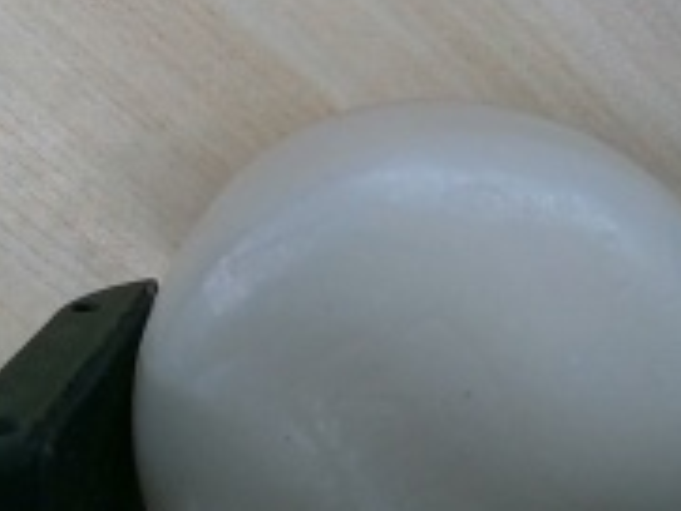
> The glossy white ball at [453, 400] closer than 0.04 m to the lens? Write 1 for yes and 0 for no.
0
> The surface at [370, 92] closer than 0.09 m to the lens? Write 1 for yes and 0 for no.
0
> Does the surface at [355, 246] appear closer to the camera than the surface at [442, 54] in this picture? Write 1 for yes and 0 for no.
1
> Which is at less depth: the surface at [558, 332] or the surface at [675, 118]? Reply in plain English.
Of the surface at [558, 332] and the surface at [675, 118], the one in front from the camera's view is the surface at [558, 332].
